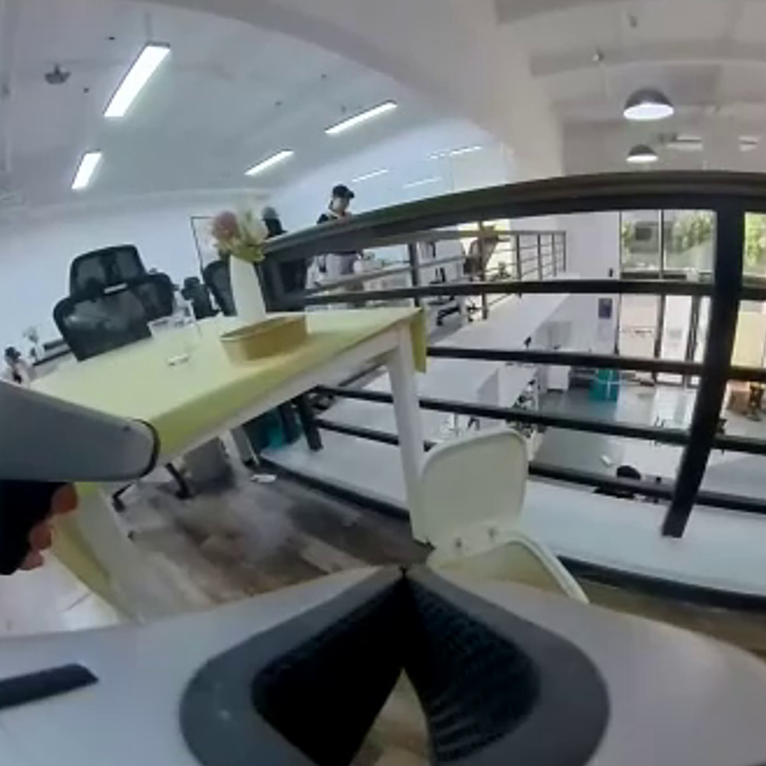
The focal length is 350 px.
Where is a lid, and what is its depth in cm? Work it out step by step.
Location: (473, 480)
Edges: (420, 502), (528, 471)
Span in pixels = √((528 − 420)² + (502 − 471)²) = 112 px
True span ≈ 18.6 cm
Distance = focal length × true span / span in pixels = 350 × 18.6 / 112 = 58.1 cm
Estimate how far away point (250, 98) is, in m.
3.639
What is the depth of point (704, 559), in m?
0.712
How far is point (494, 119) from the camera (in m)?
3.195
